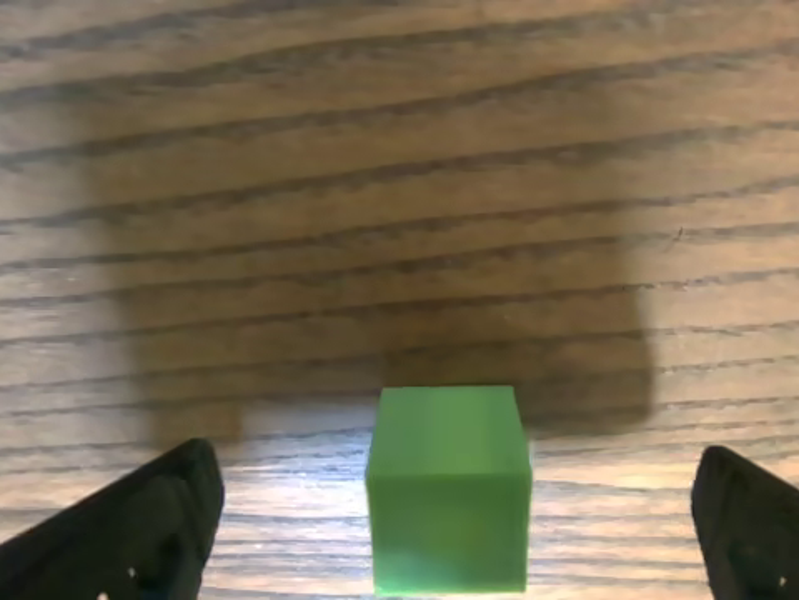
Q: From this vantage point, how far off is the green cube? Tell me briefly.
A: The green cube sits about 8.1 cm away.
